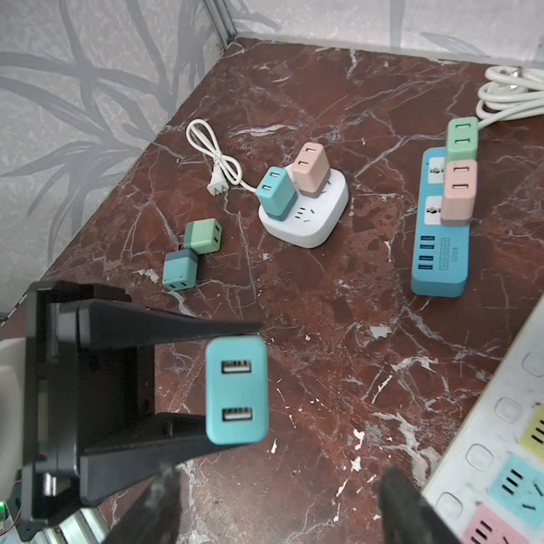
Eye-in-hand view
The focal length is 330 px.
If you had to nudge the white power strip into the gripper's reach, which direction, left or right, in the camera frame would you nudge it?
left
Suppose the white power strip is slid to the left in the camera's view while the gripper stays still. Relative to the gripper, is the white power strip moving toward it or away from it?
toward it
